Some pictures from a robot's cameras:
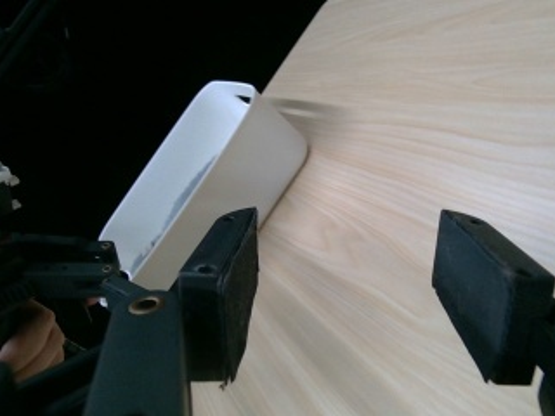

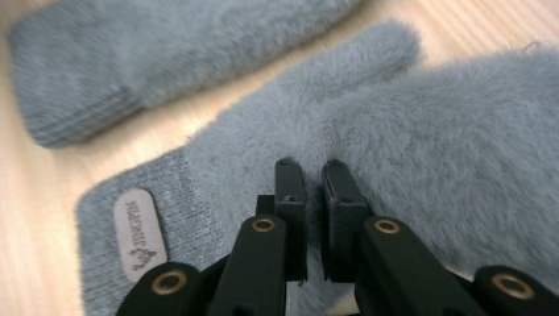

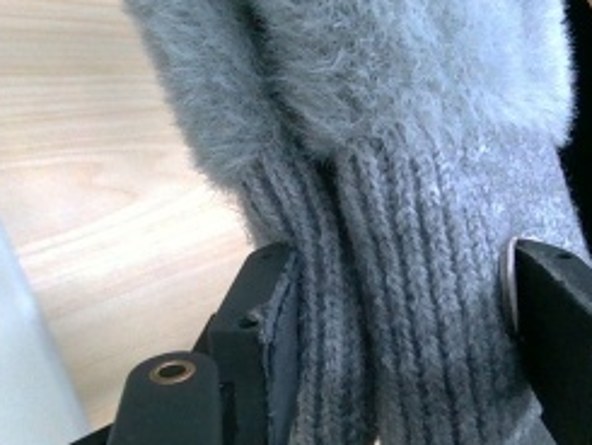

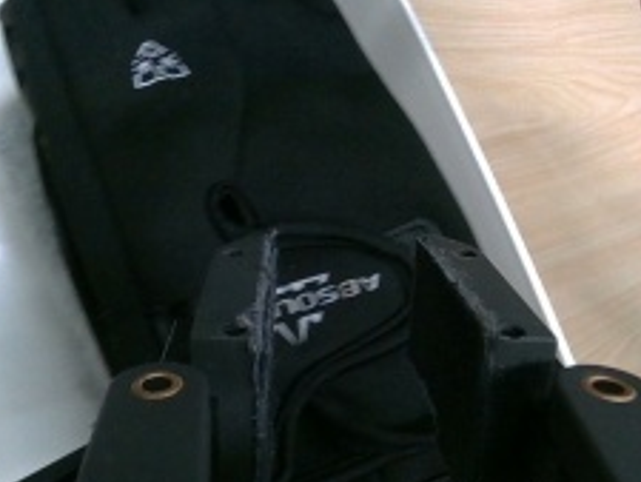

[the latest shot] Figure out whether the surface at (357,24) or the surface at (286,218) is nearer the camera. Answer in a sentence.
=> The surface at (286,218) is nearer the lens.
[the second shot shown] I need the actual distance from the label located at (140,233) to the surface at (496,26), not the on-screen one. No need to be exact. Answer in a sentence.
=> That's roughly 8 inches.
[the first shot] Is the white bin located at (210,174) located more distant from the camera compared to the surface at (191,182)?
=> nope
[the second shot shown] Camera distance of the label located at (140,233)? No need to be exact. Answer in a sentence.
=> I'd estimate 5 inches.
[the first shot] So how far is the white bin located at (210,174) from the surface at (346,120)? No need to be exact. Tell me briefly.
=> About 6 inches apart.
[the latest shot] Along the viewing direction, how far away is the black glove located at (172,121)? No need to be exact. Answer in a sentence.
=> Its depth is about 6 inches.
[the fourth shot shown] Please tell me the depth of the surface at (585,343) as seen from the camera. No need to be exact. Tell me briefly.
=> Maybe 14 inches.
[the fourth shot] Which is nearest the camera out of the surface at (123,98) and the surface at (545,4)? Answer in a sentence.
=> The closer one is the surface at (123,98).
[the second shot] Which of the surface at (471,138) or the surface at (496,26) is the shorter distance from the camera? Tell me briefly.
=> The surface at (471,138), by the look of it.
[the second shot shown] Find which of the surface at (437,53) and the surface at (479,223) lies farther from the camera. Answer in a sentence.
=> I think the surface at (437,53).
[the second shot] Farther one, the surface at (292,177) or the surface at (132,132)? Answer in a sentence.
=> The surface at (132,132) is the more distant one.
